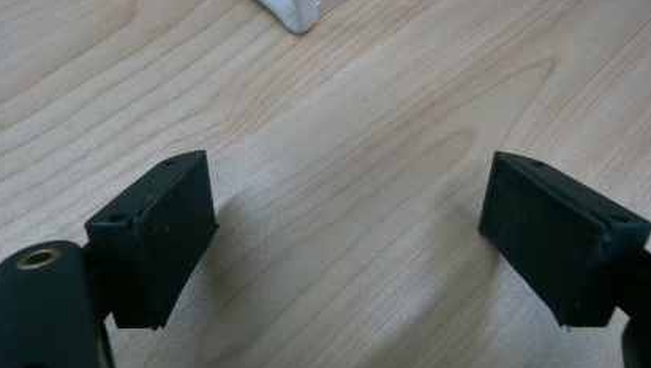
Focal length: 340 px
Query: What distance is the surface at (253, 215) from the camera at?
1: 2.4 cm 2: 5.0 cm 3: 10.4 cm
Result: 3
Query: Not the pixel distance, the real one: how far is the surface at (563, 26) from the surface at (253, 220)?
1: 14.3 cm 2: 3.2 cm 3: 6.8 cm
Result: 1
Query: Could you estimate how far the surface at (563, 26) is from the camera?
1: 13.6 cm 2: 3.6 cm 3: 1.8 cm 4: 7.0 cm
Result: 1
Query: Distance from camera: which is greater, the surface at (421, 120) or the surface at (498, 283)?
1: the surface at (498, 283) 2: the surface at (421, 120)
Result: 2
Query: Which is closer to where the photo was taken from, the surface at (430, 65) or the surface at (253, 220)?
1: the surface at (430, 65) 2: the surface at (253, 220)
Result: 2
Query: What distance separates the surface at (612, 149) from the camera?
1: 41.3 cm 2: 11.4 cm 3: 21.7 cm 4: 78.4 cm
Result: 2
